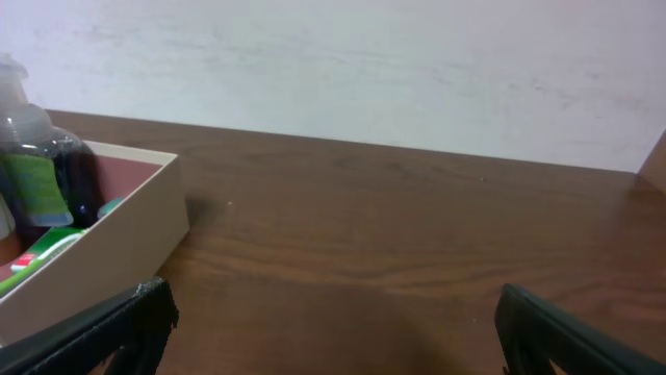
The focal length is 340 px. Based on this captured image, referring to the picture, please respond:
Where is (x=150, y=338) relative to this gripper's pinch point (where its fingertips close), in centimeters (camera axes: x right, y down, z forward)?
(-4.5, 0.4, -1.0)

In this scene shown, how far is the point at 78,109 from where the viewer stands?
62.3 centimetres

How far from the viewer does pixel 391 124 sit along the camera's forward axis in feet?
1.977

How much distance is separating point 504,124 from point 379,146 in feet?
0.724

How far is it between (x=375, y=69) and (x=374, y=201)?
0.236 meters

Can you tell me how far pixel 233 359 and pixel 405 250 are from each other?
20.7cm

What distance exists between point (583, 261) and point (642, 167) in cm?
37.8

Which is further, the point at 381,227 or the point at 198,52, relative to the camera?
the point at 198,52

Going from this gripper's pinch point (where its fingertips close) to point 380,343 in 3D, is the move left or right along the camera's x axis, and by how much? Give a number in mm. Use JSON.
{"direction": "right", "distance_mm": 41}

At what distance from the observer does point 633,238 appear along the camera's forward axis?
0.436 m

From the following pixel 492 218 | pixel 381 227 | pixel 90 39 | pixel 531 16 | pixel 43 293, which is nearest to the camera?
pixel 43 293

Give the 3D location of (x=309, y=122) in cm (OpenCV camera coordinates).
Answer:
(-3.7, -11.4, 60.9)

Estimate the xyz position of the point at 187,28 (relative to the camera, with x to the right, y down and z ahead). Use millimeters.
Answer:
(-228, -253, 539)

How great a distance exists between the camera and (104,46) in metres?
0.561

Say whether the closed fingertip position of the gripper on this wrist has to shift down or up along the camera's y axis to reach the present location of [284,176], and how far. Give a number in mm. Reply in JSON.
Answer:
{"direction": "up", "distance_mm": 48}

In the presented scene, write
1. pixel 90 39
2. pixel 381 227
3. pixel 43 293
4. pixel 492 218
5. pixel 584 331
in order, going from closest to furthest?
pixel 584 331, pixel 43 293, pixel 381 227, pixel 492 218, pixel 90 39

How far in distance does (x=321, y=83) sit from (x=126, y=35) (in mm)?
329

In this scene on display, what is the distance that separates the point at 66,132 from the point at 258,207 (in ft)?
0.676

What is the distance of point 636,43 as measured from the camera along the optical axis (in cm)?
51.4

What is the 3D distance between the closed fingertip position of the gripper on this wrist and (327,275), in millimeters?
243

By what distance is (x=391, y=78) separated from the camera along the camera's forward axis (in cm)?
56.2

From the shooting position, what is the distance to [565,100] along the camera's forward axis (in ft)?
1.847

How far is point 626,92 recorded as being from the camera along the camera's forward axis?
551mm

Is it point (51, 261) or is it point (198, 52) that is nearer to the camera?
point (51, 261)

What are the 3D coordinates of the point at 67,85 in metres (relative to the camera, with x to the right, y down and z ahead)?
(-0.472, -0.180, 0.601)

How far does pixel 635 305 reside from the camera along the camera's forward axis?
0.335m

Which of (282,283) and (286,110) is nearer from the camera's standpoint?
(282,283)
